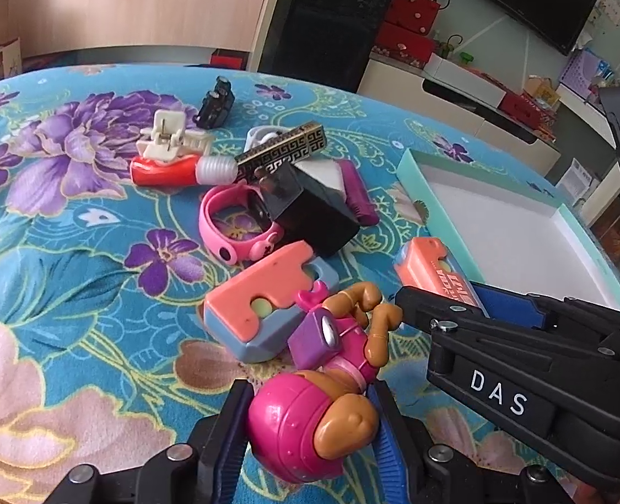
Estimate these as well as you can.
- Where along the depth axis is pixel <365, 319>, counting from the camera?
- 13.2 cm.
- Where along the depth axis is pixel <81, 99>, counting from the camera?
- 28.8 cm.
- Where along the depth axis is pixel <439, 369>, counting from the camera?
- 9.5 cm.
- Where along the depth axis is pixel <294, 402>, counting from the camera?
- 9.0 cm.
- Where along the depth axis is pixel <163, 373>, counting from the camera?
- 13.3 cm.
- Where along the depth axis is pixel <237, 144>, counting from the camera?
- 28.2 cm.
